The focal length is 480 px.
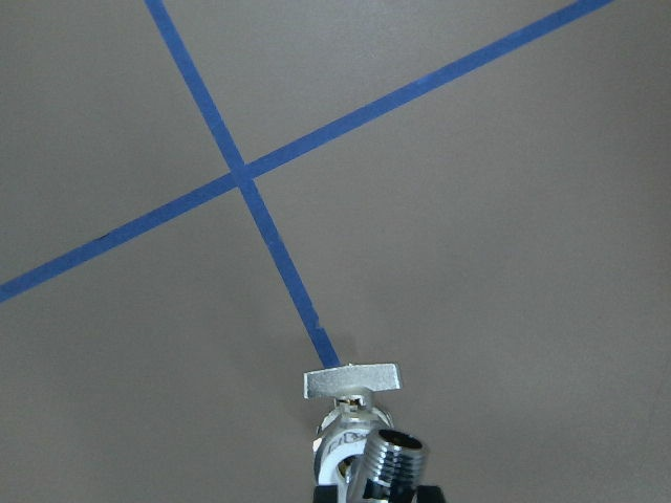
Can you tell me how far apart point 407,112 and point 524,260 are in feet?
0.37

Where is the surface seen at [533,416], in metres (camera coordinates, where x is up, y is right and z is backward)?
(-0.097, 0.115, -0.282)

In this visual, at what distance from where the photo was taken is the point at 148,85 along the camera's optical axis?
30.3 centimetres

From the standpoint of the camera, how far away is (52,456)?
0.954 feet

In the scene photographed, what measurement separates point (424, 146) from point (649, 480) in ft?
0.77

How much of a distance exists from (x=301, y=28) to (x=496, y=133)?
13.7 cm

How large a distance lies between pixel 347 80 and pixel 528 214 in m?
0.14

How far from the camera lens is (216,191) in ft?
0.98

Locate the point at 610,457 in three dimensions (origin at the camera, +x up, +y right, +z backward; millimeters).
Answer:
(-120, 159, -278)

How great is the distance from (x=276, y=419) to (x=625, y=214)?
0.790 feet

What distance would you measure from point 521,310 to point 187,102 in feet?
0.79

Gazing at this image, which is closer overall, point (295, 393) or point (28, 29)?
point (295, 393)

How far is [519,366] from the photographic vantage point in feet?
0.93

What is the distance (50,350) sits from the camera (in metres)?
0.29

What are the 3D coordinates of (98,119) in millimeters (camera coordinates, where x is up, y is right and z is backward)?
(82, -149, -303)

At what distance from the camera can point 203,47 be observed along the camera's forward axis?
0.30 metres

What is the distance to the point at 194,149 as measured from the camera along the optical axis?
0.983 feet

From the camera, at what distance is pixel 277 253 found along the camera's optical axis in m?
0.29

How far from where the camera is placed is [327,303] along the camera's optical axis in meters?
0.29
